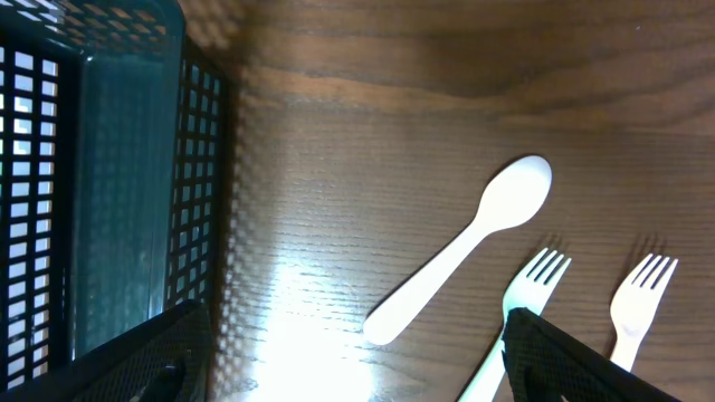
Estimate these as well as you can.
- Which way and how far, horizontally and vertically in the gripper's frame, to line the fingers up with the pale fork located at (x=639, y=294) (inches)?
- Right: 7.1 in, then down: 3.0 in.
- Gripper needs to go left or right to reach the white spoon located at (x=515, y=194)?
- Right.
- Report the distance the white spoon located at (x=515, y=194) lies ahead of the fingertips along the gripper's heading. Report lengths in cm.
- 13.6 cm.
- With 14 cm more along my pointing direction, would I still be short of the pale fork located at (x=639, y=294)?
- No.
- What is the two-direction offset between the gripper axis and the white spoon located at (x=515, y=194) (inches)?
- Right: 3.9 in, then down: 0.8 in.
